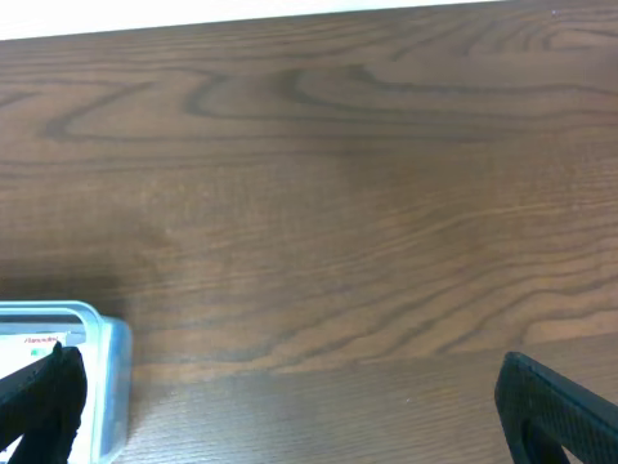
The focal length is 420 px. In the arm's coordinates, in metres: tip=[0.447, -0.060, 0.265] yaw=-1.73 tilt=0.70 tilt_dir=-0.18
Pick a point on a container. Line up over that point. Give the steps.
Container: pixel (97, 333)
Going straight down, the gripper lands at: (286, 355)
Error right in the image ≈ -0.142 m
Error up in the image ≈ 0.017 m
Image right, in the arm's axes = (cos(yaw), sin(yaw)) = (cos(-1.73), sin(-1.73)) = (-0.159, -0.987)
Image up, in the arm's axes = (-sin(yaw), cos(yaw)) = (0.987, -0.159)
Move = error right * image right + error up * image up = -0.142 * (-0.159, -0.987) + 0.017 * (0.987, -0.159) = (0.039, 0.137) m
New position = tip + move = (0.447, -0.060) + (0.039, 0.137) = (0.486, 0.077) m
Distance to move = sqrt(0.039^2 + 0.137^2) = 0.142 m
Lined up before the move (within 0.02 m)? 0.142 >= 0.02, so no
